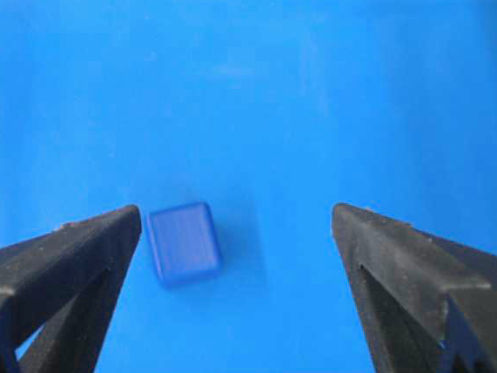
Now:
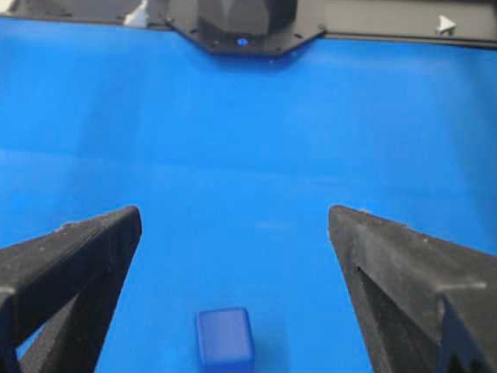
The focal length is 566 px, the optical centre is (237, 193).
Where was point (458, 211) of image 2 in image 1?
[477, 39]
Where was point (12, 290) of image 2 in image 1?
on the gripper
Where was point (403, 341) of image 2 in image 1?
on the gripper
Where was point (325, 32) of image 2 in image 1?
out of view
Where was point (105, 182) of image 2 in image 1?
[22, 32]
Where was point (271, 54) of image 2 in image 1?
out of view
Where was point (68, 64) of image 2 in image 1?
out of view
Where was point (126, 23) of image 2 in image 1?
out of view
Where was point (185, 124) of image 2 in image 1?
out of view
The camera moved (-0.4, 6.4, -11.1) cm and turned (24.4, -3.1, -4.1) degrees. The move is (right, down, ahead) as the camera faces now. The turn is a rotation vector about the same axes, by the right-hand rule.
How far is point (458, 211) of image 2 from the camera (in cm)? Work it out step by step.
In image 1: (477, 39)
Lens distortion: small
Corrected for the turn = (477, 39) rotated by (-24.4, 3.1, 4.1) degrees = (512, 302)
Disparity in y = 302 - 211 = 91 px
Pixels from centre = 302 - 193 = 109 px
Depth = (focal length * move down - pixels from centre * move ahead) / disparity = (566 * 6.4 - 109 * (-11.1)) / 91 = (3622.4 - (-1209.9)) / 91 = 4832.3 / 91 = 53.1 cm
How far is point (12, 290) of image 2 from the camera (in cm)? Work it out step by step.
In image 1: it moves with the camera, so can't triangulate
Estimated depth: about 8.8 cm
